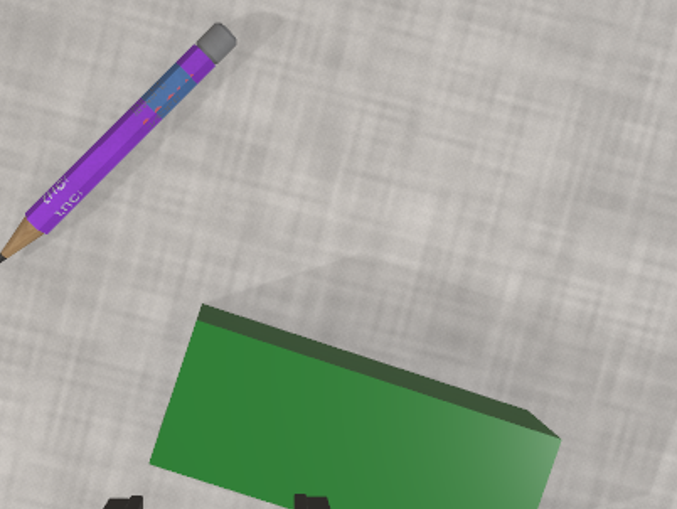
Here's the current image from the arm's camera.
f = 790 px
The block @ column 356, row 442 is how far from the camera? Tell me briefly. I'd say 9.0 inches.
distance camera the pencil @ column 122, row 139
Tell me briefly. Maybe 9.1 inches.
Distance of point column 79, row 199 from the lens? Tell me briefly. Roughly 9.2 inches from the viewpoint.
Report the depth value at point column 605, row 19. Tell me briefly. 9.9 inches from the camera.
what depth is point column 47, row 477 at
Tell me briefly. The depth is 9.7 inches.
